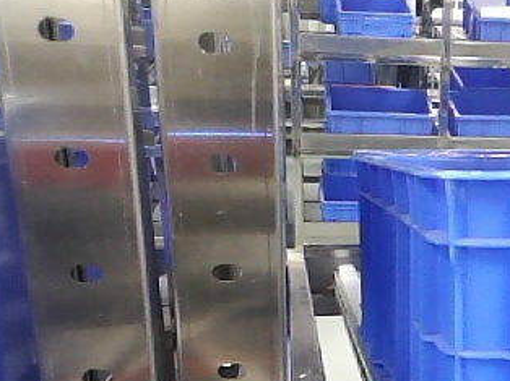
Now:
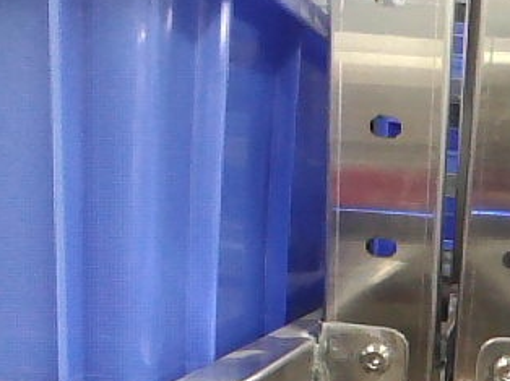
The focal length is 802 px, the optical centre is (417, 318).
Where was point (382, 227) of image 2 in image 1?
[95, 360]
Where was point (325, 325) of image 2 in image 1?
out of view
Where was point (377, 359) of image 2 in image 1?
out of view
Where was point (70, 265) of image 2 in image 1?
out of view
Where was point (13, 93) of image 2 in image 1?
out of view
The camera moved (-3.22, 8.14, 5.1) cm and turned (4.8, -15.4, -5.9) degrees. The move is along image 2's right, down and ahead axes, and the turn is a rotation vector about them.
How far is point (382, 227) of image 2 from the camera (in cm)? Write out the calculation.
Same point in image 1: (95, 360)
Lens distortion: small
Corrected for the turn = (95, 360) rotated by (-4.8, 15.4, 5.9) degrees = (319, 402)
Shift in y = 402 − 227 = 175 px
Pixels from centre = 402 − 318 = 84 px
Depth = (focal length × move down − pixels from centre × move ahead) ÷ shift = (802 × 8.14 − 84 × 5.1) ÷ 175 = (6528.28 − 428.4) ÷ 175 = 6099.88 ÷ 175 = 34.9 cm
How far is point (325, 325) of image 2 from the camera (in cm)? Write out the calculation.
Same point in image 1: out of view, so can't triangulate
Depth ≈ 36.9 cm
